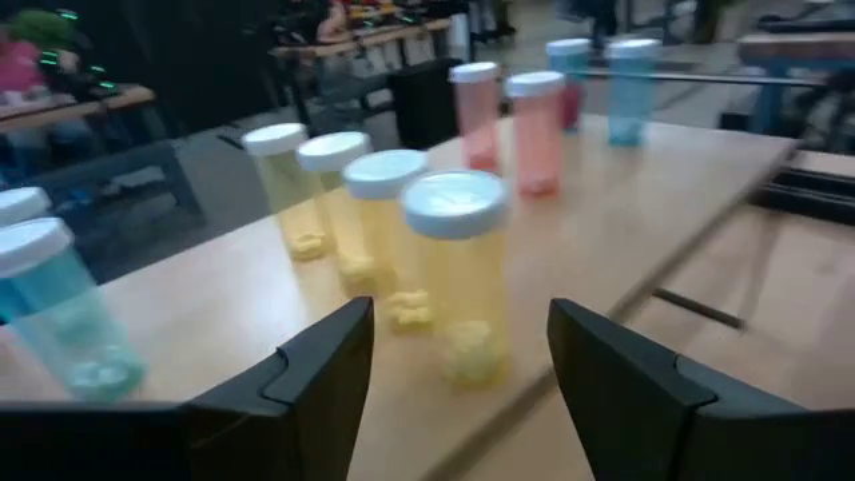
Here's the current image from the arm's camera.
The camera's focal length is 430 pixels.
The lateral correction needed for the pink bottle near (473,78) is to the right.
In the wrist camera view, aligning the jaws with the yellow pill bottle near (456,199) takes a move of 0.004 meters to the left and 0.029 meters up.
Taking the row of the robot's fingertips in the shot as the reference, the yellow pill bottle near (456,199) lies above it.
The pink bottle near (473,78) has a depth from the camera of 0.256 meters.
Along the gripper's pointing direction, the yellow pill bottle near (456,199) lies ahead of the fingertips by 0.007 meters.
